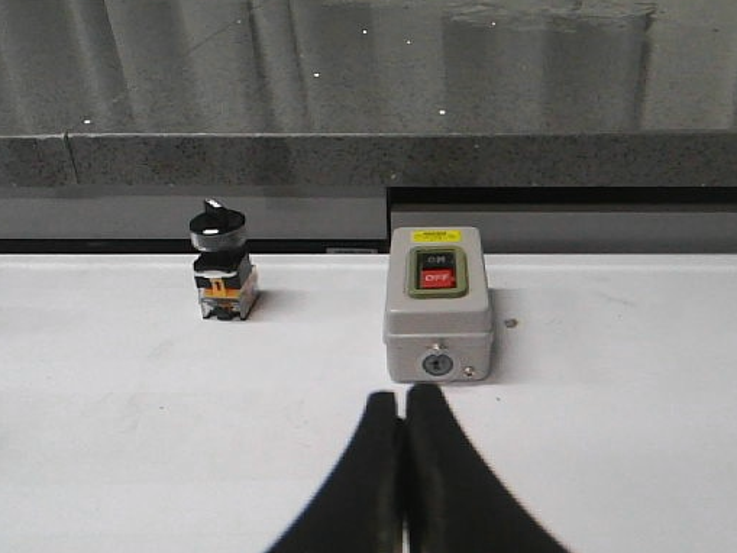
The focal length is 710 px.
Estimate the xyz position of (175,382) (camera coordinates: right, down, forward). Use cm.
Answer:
(-10.9, 6.0, 41.3)

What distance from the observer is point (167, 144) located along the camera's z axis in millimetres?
498

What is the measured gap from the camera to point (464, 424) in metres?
0.370

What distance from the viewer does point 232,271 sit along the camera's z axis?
0.443 m

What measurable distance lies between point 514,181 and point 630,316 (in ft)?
0.385

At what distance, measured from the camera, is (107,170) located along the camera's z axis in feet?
1.686

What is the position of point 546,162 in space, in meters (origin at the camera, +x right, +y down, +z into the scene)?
(0.120, -0.077, 0.475)

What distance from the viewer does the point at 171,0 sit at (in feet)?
3.354

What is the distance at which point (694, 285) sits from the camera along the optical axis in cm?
47.4

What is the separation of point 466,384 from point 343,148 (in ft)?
0.613

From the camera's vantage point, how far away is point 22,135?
0.510 meters

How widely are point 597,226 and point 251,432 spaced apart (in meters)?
0.289

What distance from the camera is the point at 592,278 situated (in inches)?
19.19

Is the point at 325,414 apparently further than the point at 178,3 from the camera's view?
No

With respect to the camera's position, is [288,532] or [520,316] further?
[520,316]

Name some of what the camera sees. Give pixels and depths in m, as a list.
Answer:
- grey switch box (438, 303): 0.379 m

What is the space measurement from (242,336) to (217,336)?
0.051ft

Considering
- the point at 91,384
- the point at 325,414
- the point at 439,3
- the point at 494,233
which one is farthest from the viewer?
the point at 439,3
